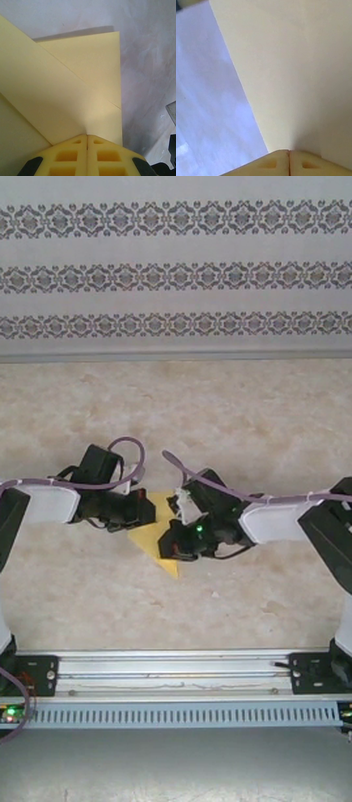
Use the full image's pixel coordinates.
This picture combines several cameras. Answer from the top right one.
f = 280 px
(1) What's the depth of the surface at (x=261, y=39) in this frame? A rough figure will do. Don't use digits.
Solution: Nine centimetres.
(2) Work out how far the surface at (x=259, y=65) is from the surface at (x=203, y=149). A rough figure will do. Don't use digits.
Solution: Eight centimetres.
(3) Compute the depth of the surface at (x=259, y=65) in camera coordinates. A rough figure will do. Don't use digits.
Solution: Ten centimetres.
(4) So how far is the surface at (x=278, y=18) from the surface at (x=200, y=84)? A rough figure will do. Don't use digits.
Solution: Seven centimetres.
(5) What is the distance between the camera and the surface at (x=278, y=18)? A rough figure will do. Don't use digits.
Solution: Eight centimetres.
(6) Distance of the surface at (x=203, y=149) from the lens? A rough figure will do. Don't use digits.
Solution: Sixteen centimetres.
